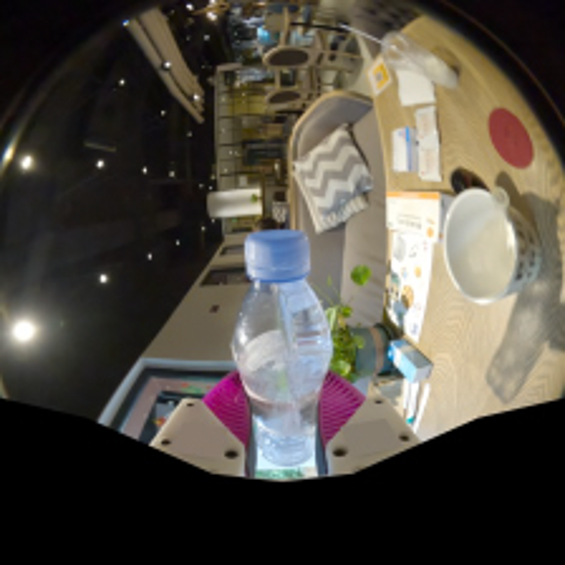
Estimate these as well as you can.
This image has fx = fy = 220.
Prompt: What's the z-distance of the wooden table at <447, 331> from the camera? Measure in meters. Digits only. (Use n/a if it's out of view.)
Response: 0.29

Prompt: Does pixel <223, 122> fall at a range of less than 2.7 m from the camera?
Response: No

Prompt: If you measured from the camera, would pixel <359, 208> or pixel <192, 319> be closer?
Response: pixel <359, 208>

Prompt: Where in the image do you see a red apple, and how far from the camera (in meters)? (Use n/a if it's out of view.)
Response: n/a

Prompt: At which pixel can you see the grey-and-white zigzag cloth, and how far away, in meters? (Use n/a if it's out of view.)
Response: <334, 177>, 1.02 m

